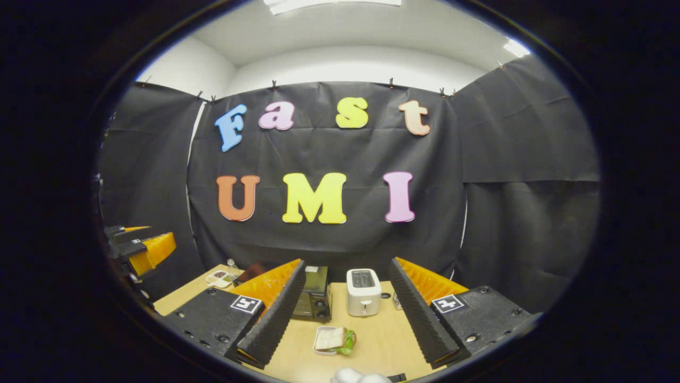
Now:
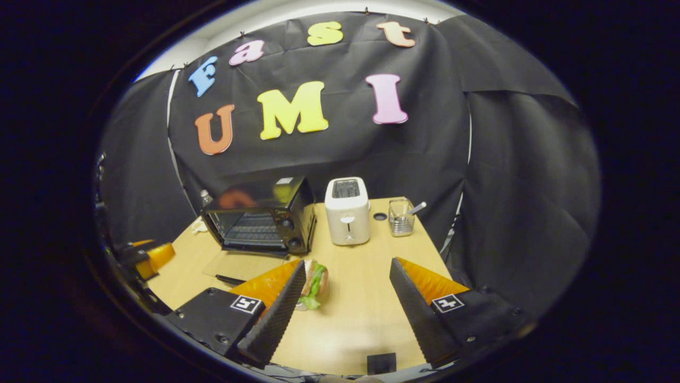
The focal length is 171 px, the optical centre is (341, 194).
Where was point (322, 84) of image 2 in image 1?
[344, 177]
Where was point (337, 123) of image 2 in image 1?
[353, 219]
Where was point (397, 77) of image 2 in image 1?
[410, 175]
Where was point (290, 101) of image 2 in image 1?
[314, 190]
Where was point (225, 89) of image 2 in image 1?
[252, 155]
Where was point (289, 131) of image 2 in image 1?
[310, 219]
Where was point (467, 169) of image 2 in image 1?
[459, 253]
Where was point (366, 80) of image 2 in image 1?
[384, 177]
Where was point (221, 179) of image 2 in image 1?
[238, 245]
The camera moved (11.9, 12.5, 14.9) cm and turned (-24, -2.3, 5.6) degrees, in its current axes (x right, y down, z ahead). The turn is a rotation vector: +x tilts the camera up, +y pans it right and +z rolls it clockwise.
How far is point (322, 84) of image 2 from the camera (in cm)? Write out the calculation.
In image 1: (344, 177)
Lens distortion: too large to triangulate
Depth ≈ 65.9 cm
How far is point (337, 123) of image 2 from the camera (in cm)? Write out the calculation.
In image 1: (353, 219)
Lens distortion: too large to triangulate
Depth ≈ 72.4 cm
